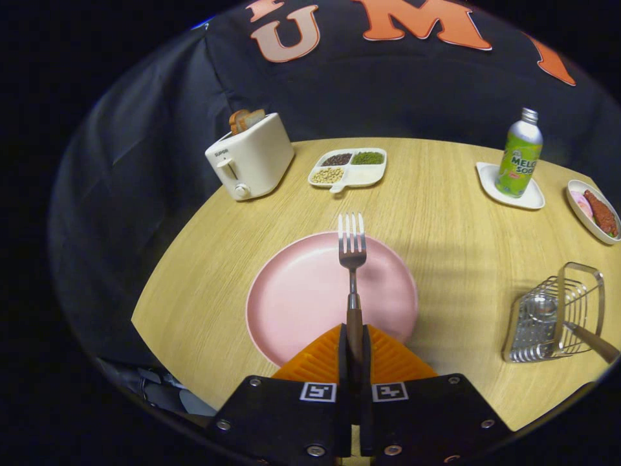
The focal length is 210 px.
What depth does the camera see the spot at pixel (273,120) at? Report lengths in centimeters. Answer in JSON.
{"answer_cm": 45.1}

I'd like the distance from the camera to the spot at pixel (228,237). Report lengths in centimeters. Answer in JSON.
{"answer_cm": 41.7}

Could you tell me how far apart the spot at pixel (442,157) and the spot at pixel (228,237) really are? Report lengths in centimeters. Answer in JSON.
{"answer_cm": 52.3}

The spot at pixel (341,119) from the spot at pixel (273,120), distance? Report lengths in centimeters. Answer in JSON.
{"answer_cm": 32.7}

How far is the spot at pixel (288,162) from me, looking through this camera? Report lengths in centimeters. Answer in JSON.
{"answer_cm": 53.6}

Along the viewing direction, how far away is the spot at pixel (442,157)? Report lengths in centimeters. Answer in JSON.
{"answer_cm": 40.1}

What distance separates the spot at pixel (177,213) from the camera? Report lengths in centimeters. Answer in JSON.
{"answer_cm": 85.8}

